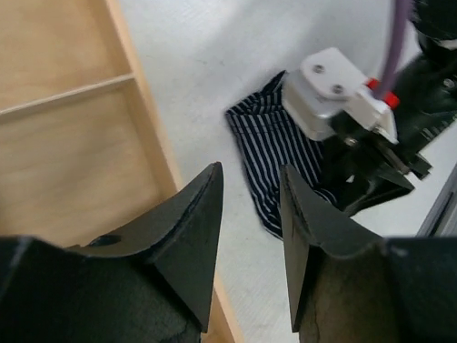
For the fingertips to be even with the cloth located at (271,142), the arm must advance 5 inches.
